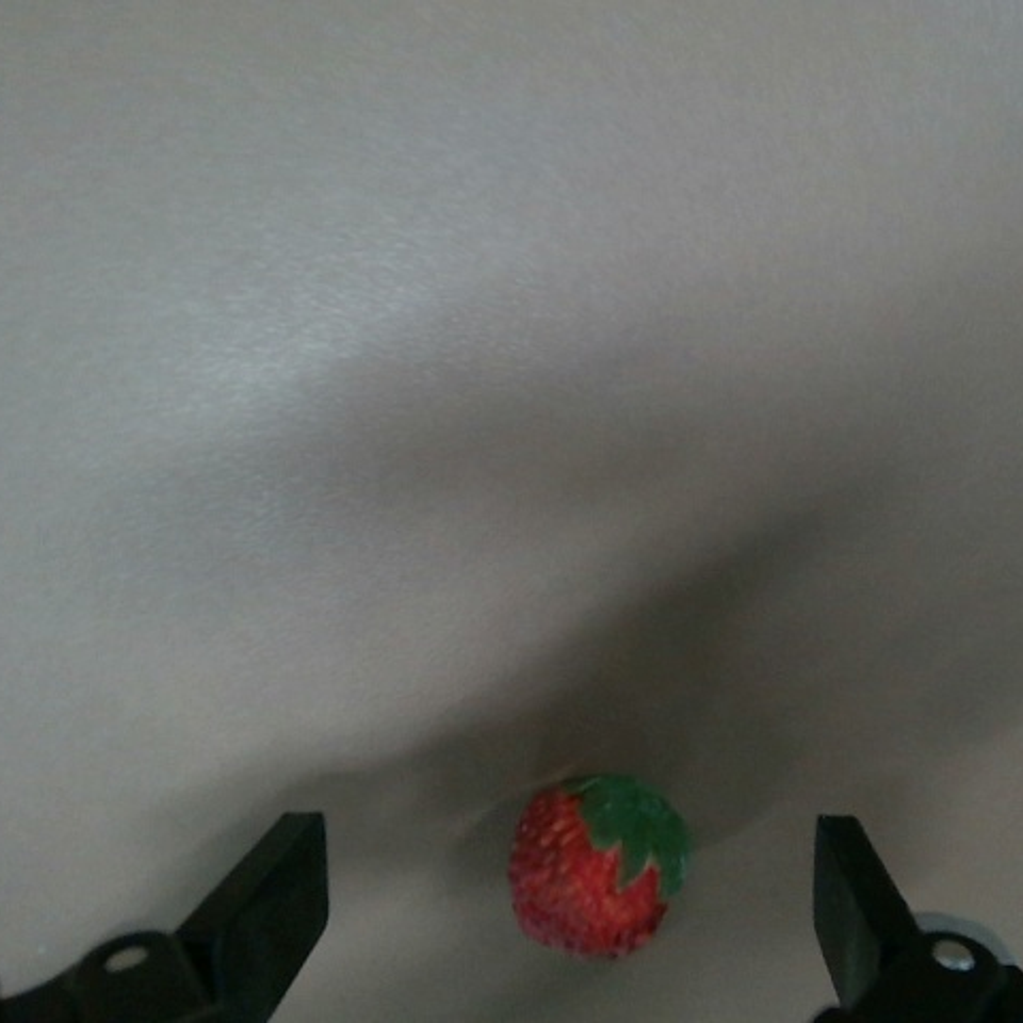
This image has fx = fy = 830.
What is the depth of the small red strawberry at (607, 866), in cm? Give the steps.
True size ≈ 3.2 cm
Endpoints: (515, 847), (679, 882)
Size in the image = sqrt((679 - 515)^2 + (882 - 847)^2) = 168 px
Distance from the camera = focal length * true size / size in the image = 830 * 3.2 / 168 = 15.8 cm
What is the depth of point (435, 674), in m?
0.16
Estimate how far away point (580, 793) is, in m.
0.16
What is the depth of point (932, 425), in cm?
16.8
